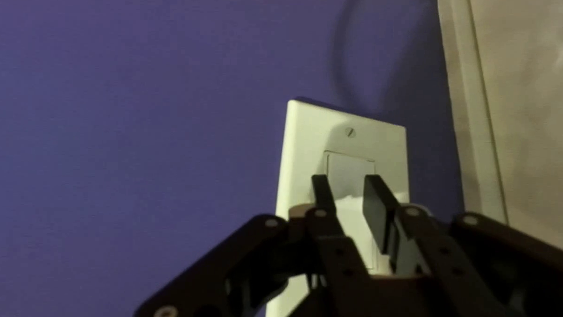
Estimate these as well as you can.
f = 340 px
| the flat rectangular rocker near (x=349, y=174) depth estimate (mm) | 199 |
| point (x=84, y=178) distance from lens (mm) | 167 |
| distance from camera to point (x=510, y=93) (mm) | 212 |
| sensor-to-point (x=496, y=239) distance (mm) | 108 |
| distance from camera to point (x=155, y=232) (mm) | 169 |
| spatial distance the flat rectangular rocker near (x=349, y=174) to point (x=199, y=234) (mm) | 90 |
